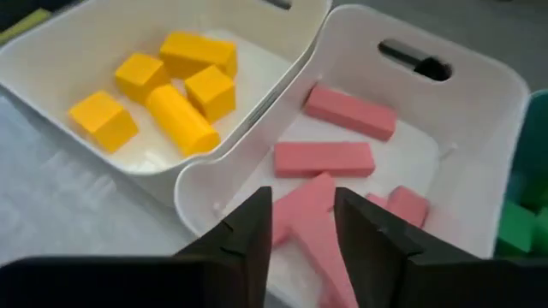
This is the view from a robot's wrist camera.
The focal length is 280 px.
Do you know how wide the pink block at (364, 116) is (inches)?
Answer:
1.1 inches, roughly.
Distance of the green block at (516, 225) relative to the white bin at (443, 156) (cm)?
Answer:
approx 7.0 centimeters
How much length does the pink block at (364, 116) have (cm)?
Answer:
About 7.7 centimeters, I think.
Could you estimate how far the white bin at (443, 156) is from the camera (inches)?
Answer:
That's 9.1 inches.
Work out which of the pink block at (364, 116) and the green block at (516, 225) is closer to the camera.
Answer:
The green block, I think.
